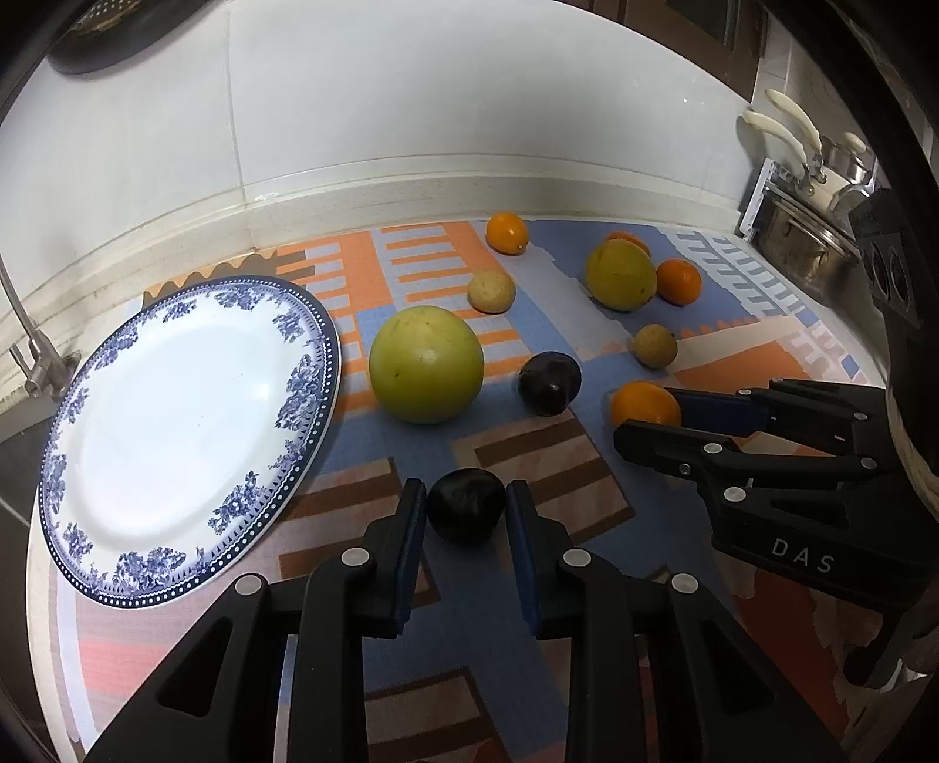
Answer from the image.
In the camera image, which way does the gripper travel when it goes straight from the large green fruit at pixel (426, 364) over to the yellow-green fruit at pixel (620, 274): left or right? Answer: Right.
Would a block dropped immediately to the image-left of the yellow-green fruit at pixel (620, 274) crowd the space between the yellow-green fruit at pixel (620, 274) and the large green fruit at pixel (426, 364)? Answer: Yes.
